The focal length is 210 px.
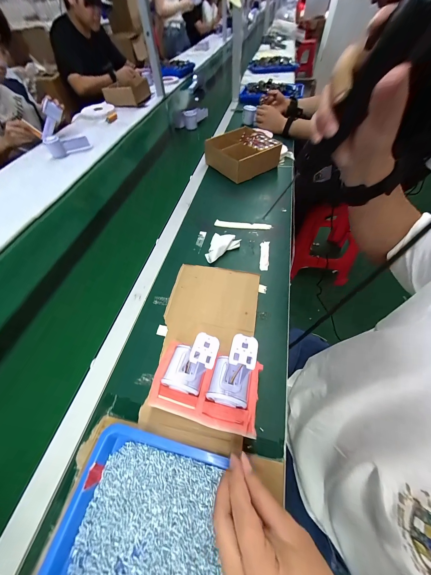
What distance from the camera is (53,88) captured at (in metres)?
1.399

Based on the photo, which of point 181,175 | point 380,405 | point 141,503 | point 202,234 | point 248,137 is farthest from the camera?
point 181,175

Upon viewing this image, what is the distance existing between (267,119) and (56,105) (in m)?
0.861

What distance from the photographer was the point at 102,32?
1.309 m

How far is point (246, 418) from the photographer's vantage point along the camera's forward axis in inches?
10.98

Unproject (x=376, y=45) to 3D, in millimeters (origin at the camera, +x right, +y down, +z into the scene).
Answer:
(141, -212, 185)

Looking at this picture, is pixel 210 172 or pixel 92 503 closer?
pixel 92 503

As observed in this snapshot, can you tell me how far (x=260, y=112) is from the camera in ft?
2.882

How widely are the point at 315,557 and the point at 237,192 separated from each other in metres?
0.776

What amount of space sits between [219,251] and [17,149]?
1.132m

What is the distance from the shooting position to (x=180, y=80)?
1.408 m

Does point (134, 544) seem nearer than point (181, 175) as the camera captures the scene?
Yes

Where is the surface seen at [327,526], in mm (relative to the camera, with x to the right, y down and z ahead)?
(172, 366, 323)

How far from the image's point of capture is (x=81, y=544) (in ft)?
0.824

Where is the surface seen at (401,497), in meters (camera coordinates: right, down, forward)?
(0.168, 0.190, 0.191)

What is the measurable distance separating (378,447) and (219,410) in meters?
0.179

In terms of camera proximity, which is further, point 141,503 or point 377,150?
point 141,503

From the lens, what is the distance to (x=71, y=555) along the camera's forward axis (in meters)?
0.247

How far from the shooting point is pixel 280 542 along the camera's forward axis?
17.7 centimetres

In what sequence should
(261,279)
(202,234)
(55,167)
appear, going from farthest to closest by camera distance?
1. (55,167)
2. (202,234)
3. (261,279)

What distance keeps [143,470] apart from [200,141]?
126.3 centimetres

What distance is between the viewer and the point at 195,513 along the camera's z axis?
0.258 m

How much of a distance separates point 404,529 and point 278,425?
0.503 feet
